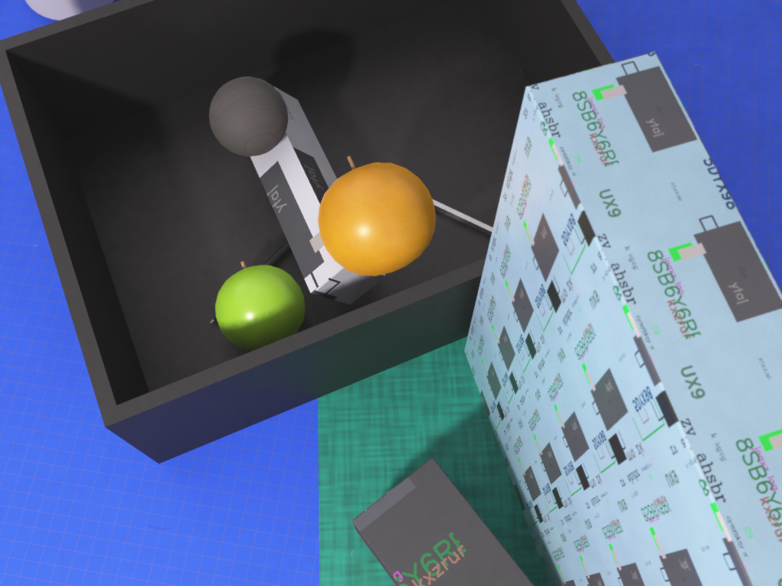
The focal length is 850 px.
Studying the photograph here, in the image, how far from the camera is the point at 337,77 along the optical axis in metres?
0.73

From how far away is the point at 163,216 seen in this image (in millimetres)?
680

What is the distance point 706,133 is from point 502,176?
0.18 metres

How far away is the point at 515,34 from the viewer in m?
0.71

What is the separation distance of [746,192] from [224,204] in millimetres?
423

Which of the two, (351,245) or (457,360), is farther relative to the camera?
(457,360)

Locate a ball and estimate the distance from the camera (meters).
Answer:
(248,116), 0.588 meters

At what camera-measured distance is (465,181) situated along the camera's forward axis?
0.69 m

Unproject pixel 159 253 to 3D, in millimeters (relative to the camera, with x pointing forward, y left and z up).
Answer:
(668, 182, 31)

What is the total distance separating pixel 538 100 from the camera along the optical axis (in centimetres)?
32.3

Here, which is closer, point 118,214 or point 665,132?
point 665,132

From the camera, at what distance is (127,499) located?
0.60 meters

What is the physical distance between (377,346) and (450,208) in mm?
154

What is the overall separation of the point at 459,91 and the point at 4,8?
0.42 metres

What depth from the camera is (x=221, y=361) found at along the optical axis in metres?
0.63

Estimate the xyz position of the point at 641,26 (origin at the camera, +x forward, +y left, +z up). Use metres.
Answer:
(0.748, -0.222, 0.236)

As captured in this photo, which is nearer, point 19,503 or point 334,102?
point 19,503

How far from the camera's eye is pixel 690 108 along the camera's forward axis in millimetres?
716
